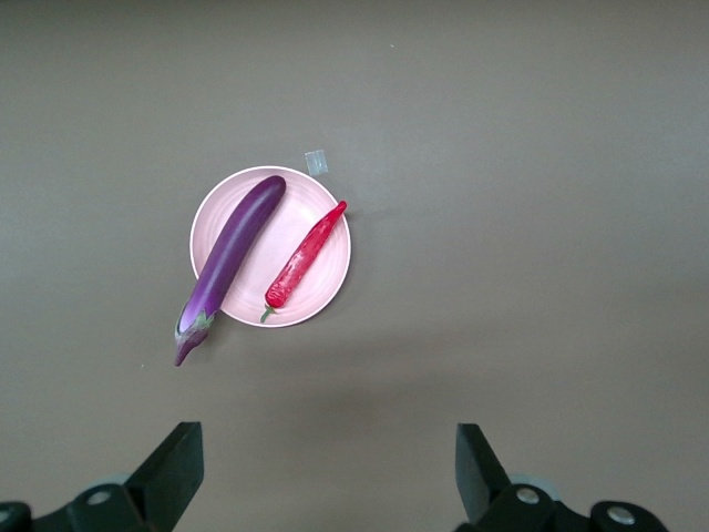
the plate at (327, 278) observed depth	53.9 centimetres.
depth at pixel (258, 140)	54.1 centimetres.
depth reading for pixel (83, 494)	10.3 centimetres.
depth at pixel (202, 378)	56.0 centimetres.
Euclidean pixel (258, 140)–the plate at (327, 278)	19.5 centimetres.
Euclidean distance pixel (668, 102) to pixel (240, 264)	56.9 centimetres.
